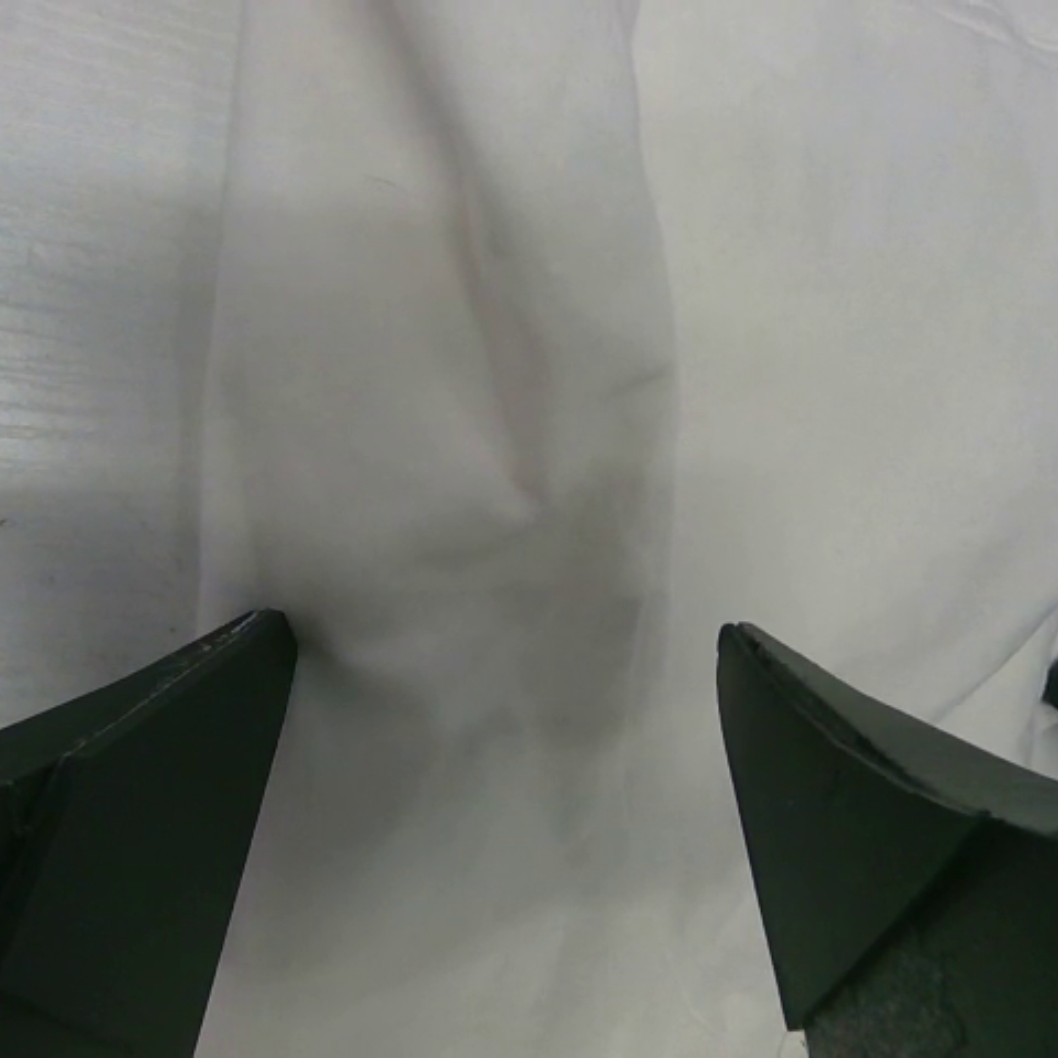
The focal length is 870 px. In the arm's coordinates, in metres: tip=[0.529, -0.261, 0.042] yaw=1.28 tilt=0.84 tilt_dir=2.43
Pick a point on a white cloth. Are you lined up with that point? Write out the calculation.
White cloth: at (794, 318)
Where the gripper would land if lowered vertically: (468, 619)
Offset right in the image ≈ 0.075 m
Offset up in the image ≈ 0.059 m
Image right, in the arm's axes = (cos(yaw), sin(yaw)) = (cos(1.28), sin(1.28)) = (0.287, 0.958)
Image up, in the arm's axes = (-sin(yaw), cos(yaw)) = (-0.958, 0.287)
Move = offset right · image right + offset up · image up = 0.075 · (0.287, 0.958) + 0.059 · (-0.958, 0.287) = (-0.035, 0.089) m
Target = tip + move = (0.529, -0.261) + (-0.035, 0.089) = (0.494, -0.172) m
Distance to move = √((-0.035)² + 0.089²) = 0.096 m
Lined up (within 0.02 m)? 0.096 ≥ 0.02, so no
